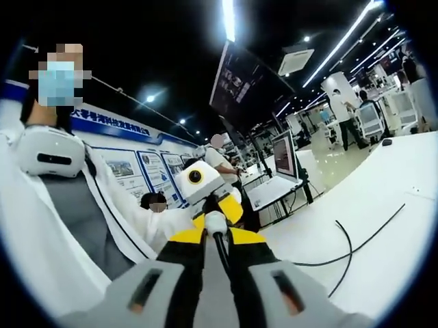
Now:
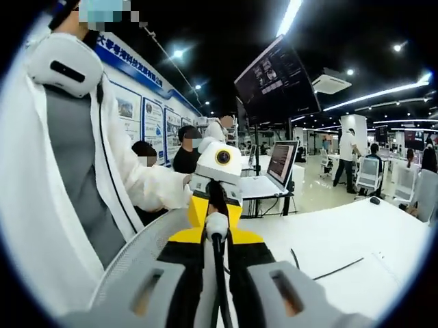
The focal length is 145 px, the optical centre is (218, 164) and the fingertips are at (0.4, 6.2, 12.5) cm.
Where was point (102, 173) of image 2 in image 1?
[119, 235]
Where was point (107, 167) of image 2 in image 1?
[121, 228]
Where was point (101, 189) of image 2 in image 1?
[123, 249]
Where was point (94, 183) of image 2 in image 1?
[115, 246]
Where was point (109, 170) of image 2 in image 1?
[123, 230]
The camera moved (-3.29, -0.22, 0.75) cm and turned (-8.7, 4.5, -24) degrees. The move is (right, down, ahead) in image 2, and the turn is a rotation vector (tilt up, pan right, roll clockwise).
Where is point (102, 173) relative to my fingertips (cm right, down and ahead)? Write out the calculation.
Match in image 1: (119, 235)
Lens distortion: too large to triangulate
Depth: about 20.1 cm
Right of the camera: about -21.0 cm
Down from the camera: about 1.7 cm
Offset = (right, down, depth) - fingertips = (-21.0, 1.7, 20.1) - (0.4, 6.2, 12.5) = (-21.4, -4.5, 7.6) cm
If I closed now, would that point be between the fingertips? no
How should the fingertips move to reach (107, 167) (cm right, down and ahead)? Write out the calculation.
Match in image 1: (121, 228)
Lens distortion: too large to triangulate
Depth: about 21.8 cm
Right of the camera: about -21.2 cm
Down from the camera: about 0.5 cm
Offset = (right, down, depth) - fingertips = (-21.2, 0.5, 21.8) - (0.4, 6.2, 12.5) = (-21.6, -5.7, 9.3) cm
If I closed now, would that point be between the fingertips? no
